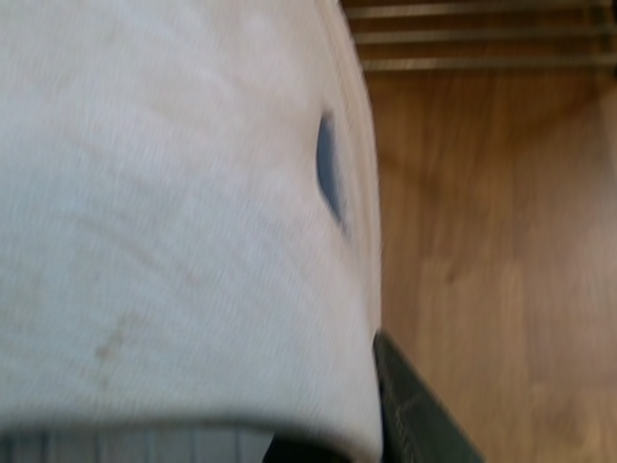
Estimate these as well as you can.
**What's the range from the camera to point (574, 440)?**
457 mm.

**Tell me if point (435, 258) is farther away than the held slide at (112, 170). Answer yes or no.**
Yes.

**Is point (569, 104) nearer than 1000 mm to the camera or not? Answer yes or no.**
Yes.

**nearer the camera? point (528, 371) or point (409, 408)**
Point (409, 408).

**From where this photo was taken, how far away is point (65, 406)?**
52 mm.

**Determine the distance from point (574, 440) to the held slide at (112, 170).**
506 mm.

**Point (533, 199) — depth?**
590 mm.

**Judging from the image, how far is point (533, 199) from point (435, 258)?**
132 mm.

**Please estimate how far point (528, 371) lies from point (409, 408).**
471 mm.

